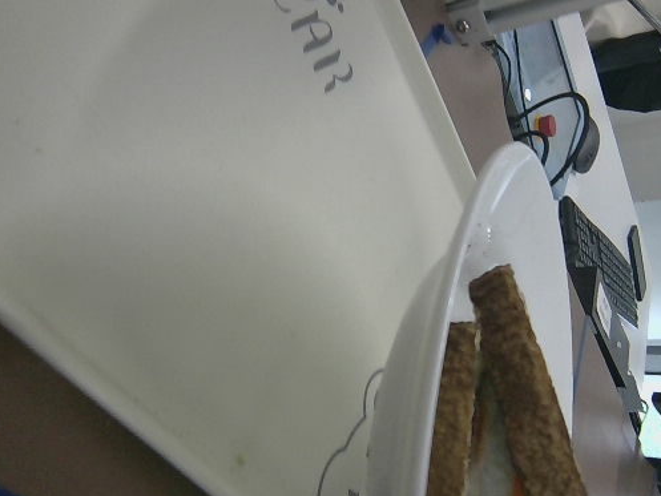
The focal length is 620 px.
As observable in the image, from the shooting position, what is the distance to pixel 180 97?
235 mm

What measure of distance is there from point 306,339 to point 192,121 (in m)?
0.109

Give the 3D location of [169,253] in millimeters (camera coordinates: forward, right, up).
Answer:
(226, -58, -2)

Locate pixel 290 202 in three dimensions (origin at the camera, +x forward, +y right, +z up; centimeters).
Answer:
(28.1, -1.8, 2.0)

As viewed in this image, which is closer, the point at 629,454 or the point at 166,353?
the point at 166,353

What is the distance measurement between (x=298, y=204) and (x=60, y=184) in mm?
113

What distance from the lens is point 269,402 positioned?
0.261m

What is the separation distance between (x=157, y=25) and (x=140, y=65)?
19mm

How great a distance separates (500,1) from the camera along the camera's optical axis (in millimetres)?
406

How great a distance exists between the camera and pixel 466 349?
162 millimetres

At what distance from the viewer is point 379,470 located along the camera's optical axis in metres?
0.151

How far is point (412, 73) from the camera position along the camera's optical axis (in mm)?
373

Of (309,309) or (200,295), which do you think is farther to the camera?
(309,309)

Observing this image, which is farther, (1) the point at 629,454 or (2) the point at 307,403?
(1) the point at 629,454

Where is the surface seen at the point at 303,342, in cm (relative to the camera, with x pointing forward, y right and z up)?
(28.2, -1.2, -4.3)

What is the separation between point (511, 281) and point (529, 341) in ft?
0.061

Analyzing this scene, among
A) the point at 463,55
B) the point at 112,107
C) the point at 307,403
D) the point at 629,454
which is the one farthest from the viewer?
the point at 629,454

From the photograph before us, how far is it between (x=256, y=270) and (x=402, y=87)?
0.166 metres

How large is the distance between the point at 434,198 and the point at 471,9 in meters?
0.135

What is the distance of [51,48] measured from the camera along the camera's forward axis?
0.644 feet

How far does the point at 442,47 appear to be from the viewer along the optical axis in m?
0.416

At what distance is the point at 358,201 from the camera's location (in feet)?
1.064

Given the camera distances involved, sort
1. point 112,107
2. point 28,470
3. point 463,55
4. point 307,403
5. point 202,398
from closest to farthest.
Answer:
point 28,470
point 112,107
point 202,398
point 307,403
point 463,55
